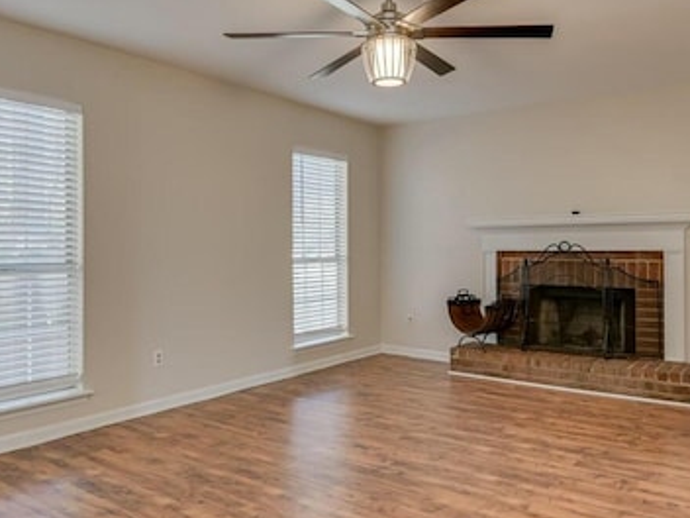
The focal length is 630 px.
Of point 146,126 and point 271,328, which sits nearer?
point 146,126

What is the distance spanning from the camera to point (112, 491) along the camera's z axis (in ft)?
10.4

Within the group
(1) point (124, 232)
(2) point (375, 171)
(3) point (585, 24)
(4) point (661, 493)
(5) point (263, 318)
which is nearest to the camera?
(4) point (661, 493)

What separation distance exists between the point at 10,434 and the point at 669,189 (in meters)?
5.20

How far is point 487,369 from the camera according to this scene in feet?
18.5

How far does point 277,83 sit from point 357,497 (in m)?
3.34

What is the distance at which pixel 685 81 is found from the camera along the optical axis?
5.07m

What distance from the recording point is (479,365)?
569 cm

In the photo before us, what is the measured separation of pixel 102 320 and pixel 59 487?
1297 mm

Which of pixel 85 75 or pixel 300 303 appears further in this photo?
pixel 300 303

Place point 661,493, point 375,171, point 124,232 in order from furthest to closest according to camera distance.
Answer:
point 375,171, point 124,232, point 661,493

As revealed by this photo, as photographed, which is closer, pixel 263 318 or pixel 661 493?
pixel 661 493

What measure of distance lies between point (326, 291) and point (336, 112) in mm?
1789

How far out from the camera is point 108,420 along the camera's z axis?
4.31 meters

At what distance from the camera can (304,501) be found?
3.03 metres

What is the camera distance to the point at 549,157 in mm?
5852

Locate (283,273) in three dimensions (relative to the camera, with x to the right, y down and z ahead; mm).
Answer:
(-565, 129, 5753)

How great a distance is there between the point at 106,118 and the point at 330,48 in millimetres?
1591

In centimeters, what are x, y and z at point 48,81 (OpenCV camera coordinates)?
(-186, -111, 392)

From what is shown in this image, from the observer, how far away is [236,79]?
5017mm

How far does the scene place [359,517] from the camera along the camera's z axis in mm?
2862

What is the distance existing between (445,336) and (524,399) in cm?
166

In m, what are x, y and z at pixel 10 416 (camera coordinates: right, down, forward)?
(-2.00, 0.94, 3.80)
